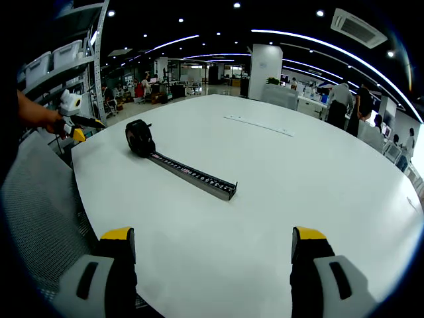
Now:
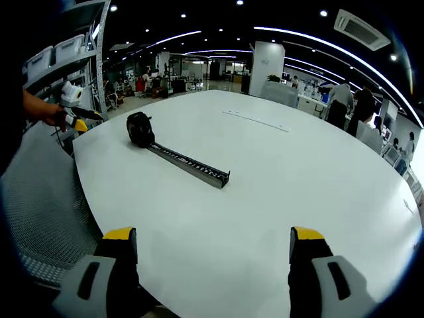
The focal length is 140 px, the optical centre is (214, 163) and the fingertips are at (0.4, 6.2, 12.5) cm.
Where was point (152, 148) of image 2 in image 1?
[153, 157]
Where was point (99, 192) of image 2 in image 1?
[97, 201]
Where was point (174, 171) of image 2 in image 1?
[177, 183]
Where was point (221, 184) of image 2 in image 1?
[228, 196]
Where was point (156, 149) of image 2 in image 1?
[157, 159]
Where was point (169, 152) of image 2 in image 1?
[171, 162]
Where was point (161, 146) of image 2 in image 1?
[162, 155]
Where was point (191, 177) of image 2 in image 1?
[195, 189]
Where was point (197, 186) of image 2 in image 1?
[201, 198]
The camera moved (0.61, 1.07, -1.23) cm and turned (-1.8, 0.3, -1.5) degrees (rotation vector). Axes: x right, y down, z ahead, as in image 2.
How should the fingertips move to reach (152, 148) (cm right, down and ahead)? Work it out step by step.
Same point in image 1: (153, 157)
Lens distortion: small
Without the rotation = (153, 157) rotated by (1.8, -0.3, 1.5) degrees = (152, 151)
Parallax in y = 151 - 148 = 3 px, too small to triangulate
Depth ≈ 31.4 cm
Right of the camera ≈ -14.8 cm
Down from the camera ≈ -3.8 cm
From the fingertips = (right, down, depth) - fingertips = (-14.8, -3.8, 31.4) - (0.4, 6.2, 12.5) = (-15.2, -10.0, 18.9) cm
Is that point where the fingertips would close? no
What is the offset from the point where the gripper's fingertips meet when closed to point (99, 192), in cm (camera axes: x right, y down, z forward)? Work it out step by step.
Same point in image 1: (97, 201)
Lens distortion: too large to triangulate
Depth ≈ 20.1 cm
Right of the camera ≈ -22.5 cm
Down from the camera ≈ 5.6 cm
From the fingertips = (right, down, depth) - fingertips = (-22.5, 5.6, 20.1) - (0.4, 6.2, 12.5) = (-22.9, -0.6, 7.6) cm
Is that point where the fingertips would close? no
